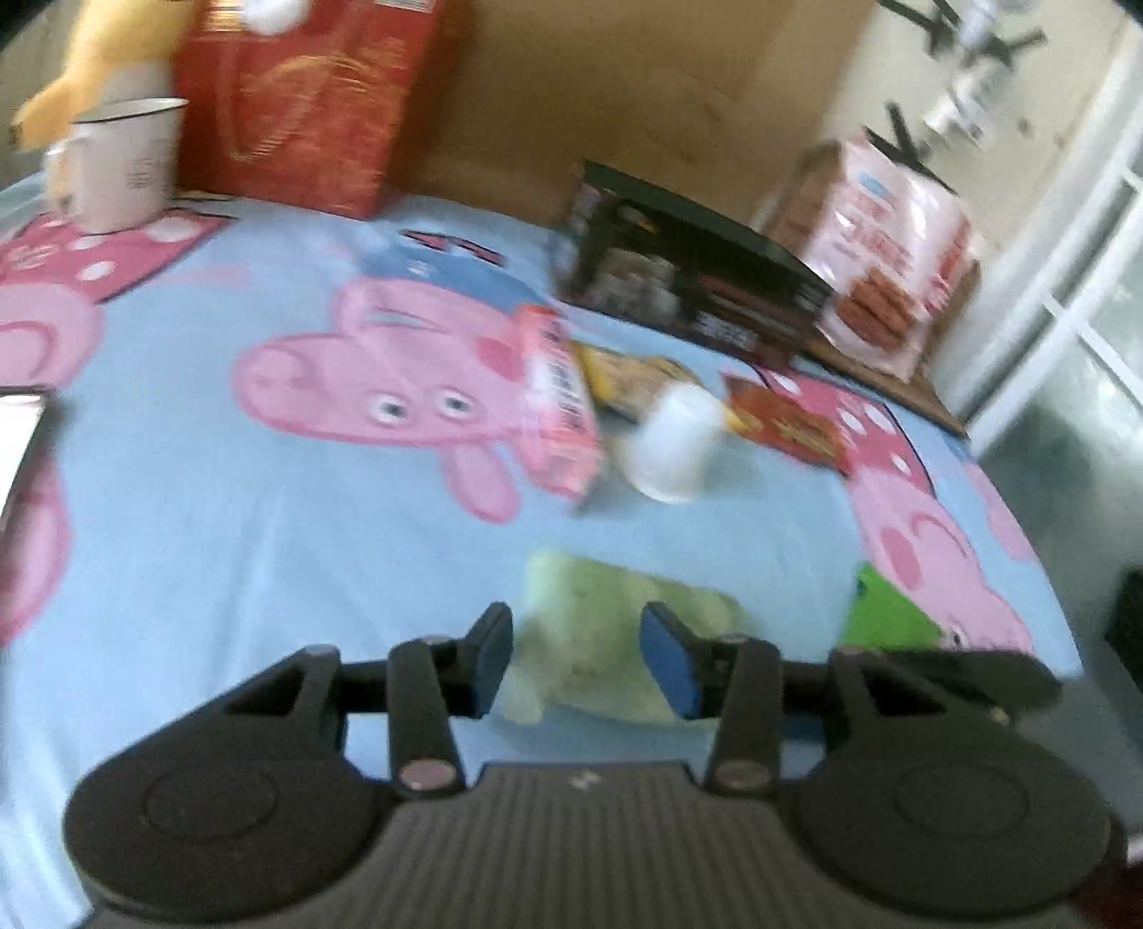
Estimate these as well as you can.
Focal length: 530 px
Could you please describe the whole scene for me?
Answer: A dark gripper reaches over a table covered with a light blue cloth printed with pink cartoon pigs, and a soft-looking pale green item lies by its fingers. Further back are some small packets, a white cup-like object, a dark box and a pink and white snack bag. A red bag and a white mug stand at the upper left.
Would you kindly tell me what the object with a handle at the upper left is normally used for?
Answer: It is a mug, normally used for drinking beverages.
Report the depth value at the object located at (607, 614). Report lengths in cm. Just the number.
Answer: 15.5
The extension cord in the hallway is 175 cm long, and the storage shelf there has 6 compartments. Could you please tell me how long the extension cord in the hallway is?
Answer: The extension cord in the hallway is 175 cm long.
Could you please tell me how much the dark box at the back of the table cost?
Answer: Sorry, I can't tell its price.
